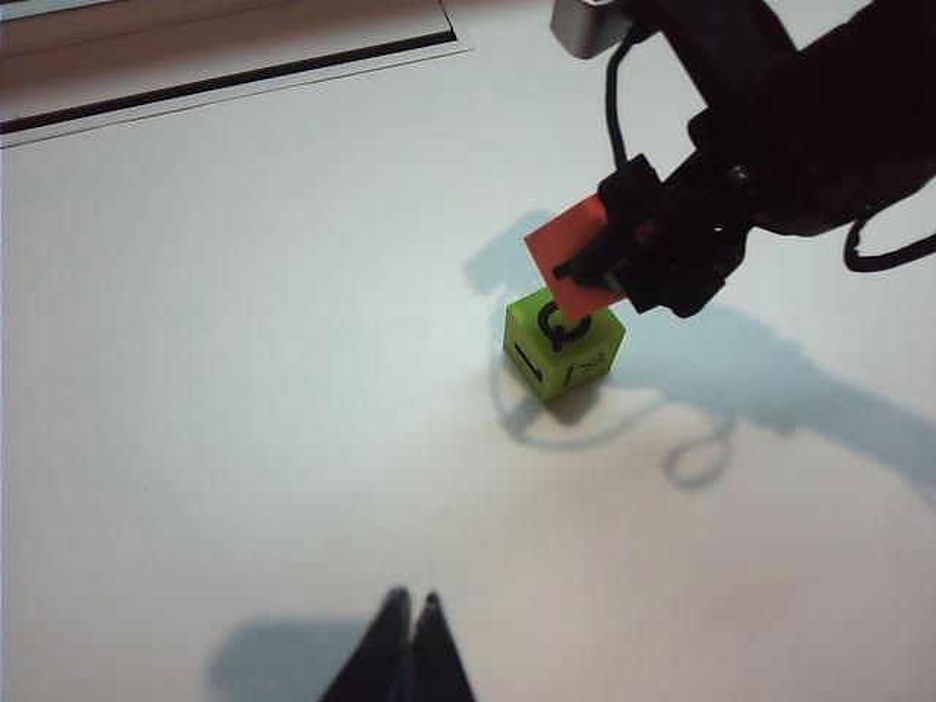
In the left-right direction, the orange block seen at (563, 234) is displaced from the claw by 4.8 cm to the right.
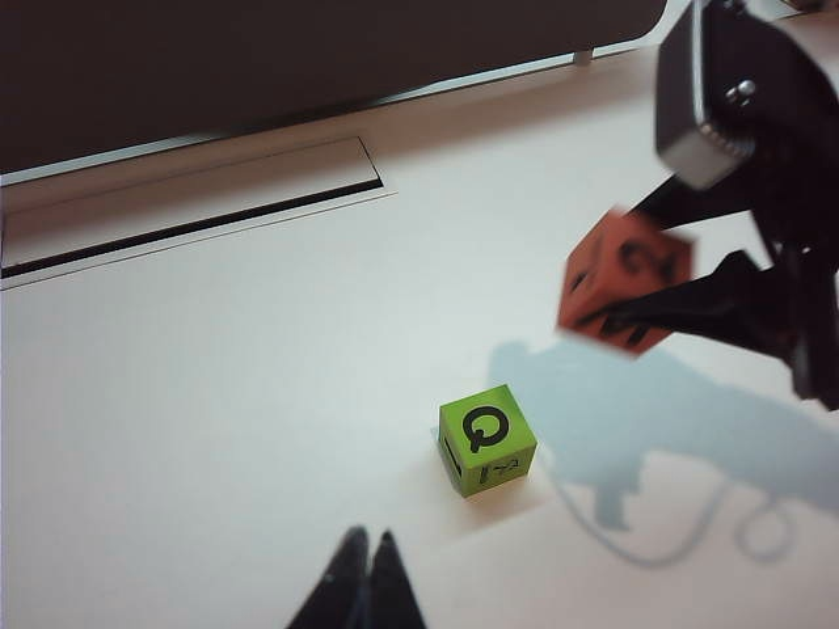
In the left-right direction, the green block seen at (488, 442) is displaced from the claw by 4.6 cm to the right.
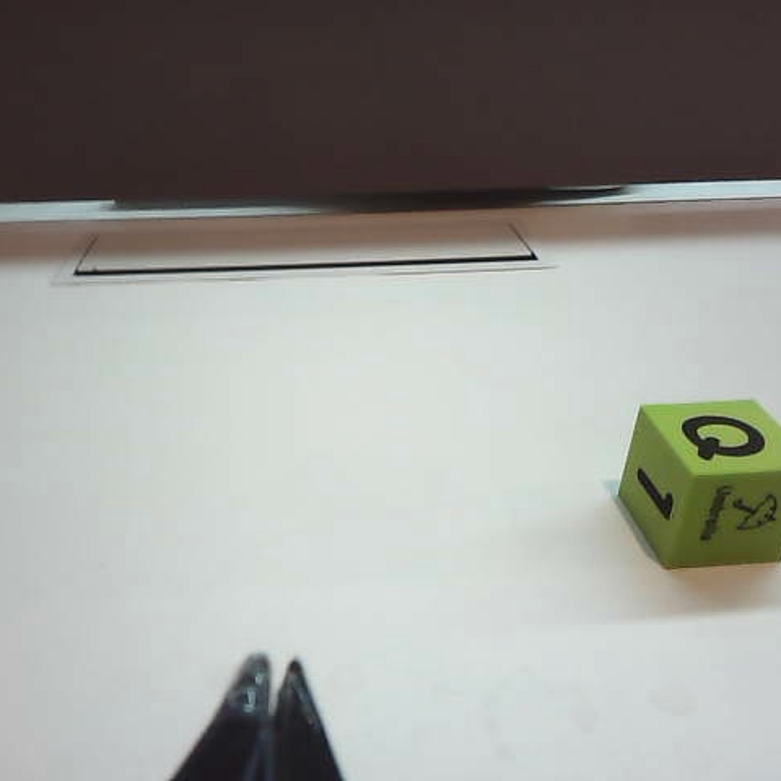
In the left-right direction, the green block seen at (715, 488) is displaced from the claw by 15.2 cm to the right.
